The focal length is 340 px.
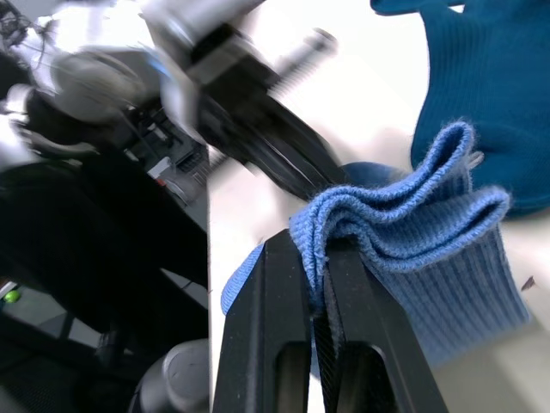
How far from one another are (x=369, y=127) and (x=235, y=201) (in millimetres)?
123

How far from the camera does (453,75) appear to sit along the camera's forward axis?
225 mm

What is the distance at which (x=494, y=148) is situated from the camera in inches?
6.83

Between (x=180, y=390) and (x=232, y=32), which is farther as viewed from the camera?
(x=180, y=390)

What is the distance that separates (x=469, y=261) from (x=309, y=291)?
0.050 m

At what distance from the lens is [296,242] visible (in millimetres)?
78

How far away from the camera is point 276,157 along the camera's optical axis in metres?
0.168

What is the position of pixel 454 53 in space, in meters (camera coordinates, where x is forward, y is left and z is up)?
(0.234, -0.128, 0.108)

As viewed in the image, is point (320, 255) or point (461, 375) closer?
point (320, 255)

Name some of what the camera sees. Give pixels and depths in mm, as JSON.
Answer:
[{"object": "light blue socks", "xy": [422, 258], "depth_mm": 84}]

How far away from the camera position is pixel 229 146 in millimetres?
186

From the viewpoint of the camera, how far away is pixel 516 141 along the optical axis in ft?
0.548

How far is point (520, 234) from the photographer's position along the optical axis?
0.491ft

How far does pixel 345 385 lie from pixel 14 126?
0.323 meters

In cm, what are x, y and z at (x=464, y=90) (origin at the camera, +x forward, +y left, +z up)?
(21.1, -12.2, 7.3)

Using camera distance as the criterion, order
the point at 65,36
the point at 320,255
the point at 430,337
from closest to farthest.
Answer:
1. the point at 320,255
2. the point at 430,337
3. the point at 65,36

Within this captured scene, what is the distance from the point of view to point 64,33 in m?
0.217

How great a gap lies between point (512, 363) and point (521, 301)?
0.027 m
